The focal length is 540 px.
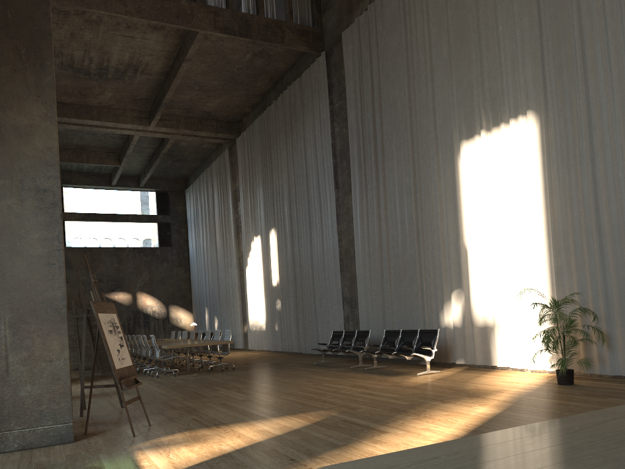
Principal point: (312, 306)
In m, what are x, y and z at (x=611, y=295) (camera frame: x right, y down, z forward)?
(4.41, -0.17, 7.92)

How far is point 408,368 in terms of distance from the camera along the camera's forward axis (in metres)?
11.3

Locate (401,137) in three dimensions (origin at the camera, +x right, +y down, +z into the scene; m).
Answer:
(2.01, -3.85, 12.16)

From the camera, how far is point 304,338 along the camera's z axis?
17.1 meters

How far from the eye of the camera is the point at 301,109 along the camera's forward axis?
16.5 meters

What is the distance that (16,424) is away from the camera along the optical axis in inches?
221

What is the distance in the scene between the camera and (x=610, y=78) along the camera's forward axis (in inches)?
305

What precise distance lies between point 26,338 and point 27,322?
18cm

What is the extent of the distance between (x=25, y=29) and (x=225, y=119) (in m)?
16.4

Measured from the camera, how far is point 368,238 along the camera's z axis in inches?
533

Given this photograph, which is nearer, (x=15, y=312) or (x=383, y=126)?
(x=15, y=312)

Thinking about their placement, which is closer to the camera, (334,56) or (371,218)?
(371,218)

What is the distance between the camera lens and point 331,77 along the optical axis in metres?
15.2

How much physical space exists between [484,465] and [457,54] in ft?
31.6

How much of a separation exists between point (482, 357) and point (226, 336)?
6529 mm

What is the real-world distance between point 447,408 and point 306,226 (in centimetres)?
1097

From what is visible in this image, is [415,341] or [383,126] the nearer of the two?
[415,341]

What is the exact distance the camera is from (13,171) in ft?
18.7

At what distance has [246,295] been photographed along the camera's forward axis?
21.8 meters

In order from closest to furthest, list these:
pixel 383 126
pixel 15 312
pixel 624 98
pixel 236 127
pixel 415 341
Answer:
pixel 15 312, pixel 624 98, pixel 415 341, pixel 383 126, pixel 236 127

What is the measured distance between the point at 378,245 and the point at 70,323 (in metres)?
7.53

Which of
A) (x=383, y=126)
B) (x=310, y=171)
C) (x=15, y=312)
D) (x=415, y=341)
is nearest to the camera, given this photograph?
(x=15, y=312)

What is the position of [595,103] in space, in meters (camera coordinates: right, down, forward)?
(4.21, -3.03, 7.99)
